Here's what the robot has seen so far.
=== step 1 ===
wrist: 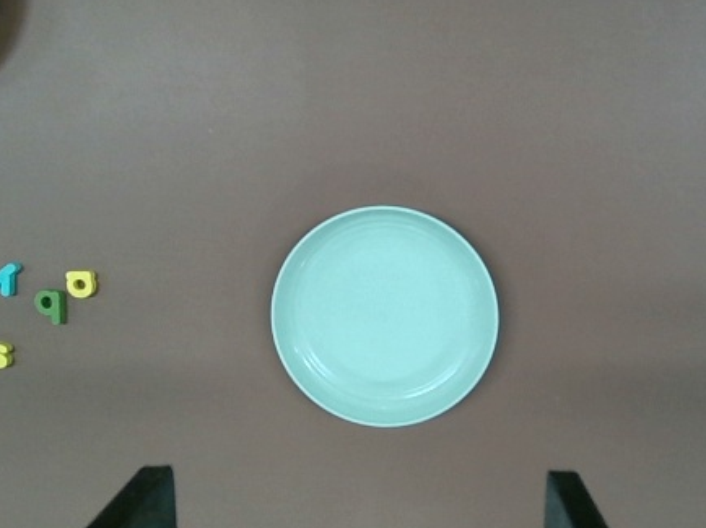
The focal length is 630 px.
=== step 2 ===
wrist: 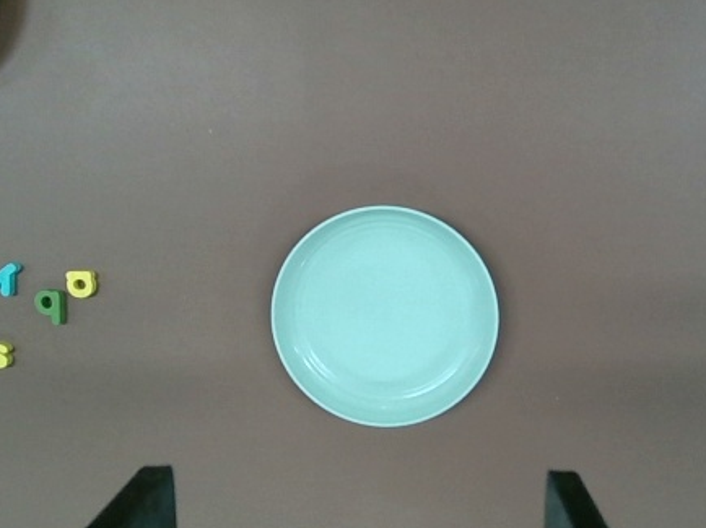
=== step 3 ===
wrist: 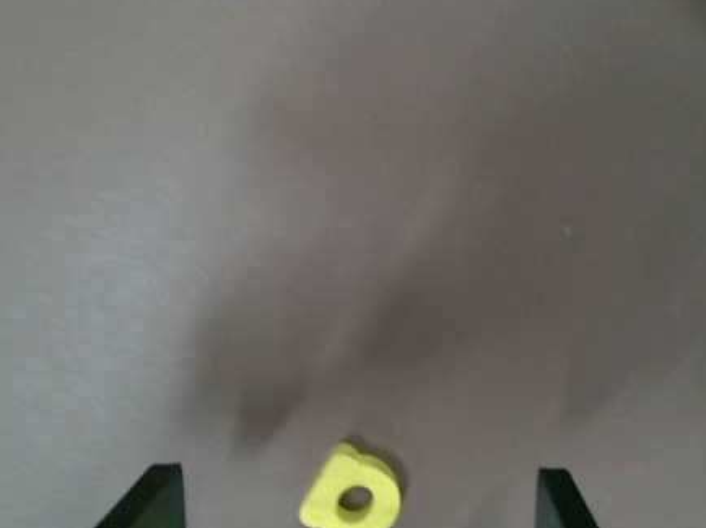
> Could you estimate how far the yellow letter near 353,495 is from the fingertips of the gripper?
0.021 m
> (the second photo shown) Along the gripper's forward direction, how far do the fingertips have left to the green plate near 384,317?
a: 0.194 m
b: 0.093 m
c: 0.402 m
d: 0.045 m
c: 0.402 m
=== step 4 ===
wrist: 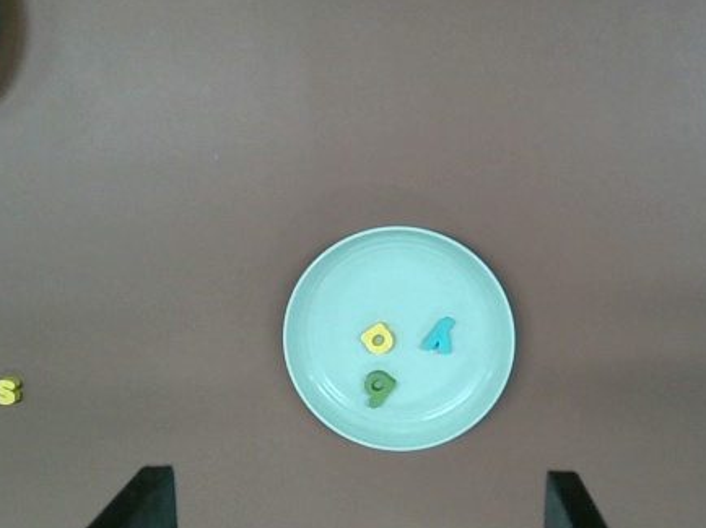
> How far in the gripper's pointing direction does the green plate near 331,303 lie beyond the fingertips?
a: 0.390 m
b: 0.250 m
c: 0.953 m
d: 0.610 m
a: 0.390 m
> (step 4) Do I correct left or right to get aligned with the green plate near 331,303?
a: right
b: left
b: left
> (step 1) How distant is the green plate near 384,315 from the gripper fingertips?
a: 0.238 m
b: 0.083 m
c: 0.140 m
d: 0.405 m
d: 0.405 m
